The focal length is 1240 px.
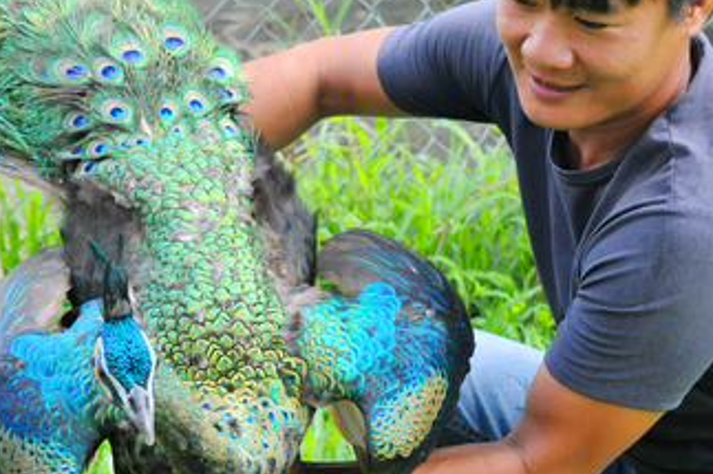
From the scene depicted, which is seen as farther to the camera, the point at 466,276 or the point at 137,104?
the point at 466,276

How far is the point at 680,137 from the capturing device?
5.78 feet

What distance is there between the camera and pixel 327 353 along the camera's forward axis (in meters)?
1.62

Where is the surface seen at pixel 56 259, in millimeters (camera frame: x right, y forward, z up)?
(-429, 1771, -32)

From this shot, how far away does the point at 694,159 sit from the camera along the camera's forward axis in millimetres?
1734

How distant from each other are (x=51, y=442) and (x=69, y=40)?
57 centimetres

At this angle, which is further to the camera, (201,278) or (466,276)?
(466,276)

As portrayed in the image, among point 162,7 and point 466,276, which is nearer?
point 162,7

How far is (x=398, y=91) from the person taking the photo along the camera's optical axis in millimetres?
2265

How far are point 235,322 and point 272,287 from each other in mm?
109

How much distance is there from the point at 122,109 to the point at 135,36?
113 millimetres

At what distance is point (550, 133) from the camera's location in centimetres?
203

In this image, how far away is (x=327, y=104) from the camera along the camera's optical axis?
2290 mm

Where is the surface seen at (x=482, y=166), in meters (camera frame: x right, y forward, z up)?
(0.36, 3.52, 0.20)

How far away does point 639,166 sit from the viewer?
180 centimetres

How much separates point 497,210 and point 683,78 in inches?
60.2

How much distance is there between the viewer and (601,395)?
175 cm

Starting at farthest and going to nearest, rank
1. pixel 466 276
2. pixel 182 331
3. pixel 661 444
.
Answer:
pixel 466 276
pixel 661 444
pixel 182 331

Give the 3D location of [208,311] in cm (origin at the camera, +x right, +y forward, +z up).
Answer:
(-19, 158, -10)

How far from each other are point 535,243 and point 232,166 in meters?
0.75

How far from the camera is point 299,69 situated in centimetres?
220

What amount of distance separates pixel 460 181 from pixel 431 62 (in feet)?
3.98

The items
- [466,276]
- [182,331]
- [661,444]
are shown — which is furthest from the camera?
[466,276]
